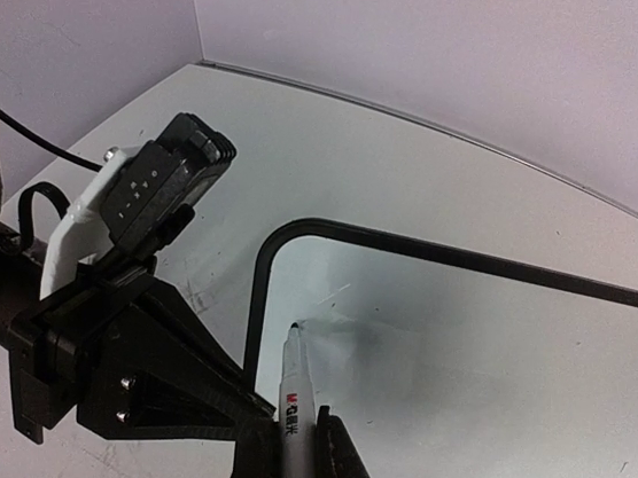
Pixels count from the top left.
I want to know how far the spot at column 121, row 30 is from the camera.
0.511 m

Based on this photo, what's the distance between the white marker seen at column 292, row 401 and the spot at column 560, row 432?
0.121 m

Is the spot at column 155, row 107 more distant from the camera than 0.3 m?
Yep

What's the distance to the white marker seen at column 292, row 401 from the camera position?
0.097 m

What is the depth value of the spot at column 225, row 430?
0.153 m

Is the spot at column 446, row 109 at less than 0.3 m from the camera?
Nope

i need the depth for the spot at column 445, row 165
0.461 m

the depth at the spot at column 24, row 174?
0.459 m

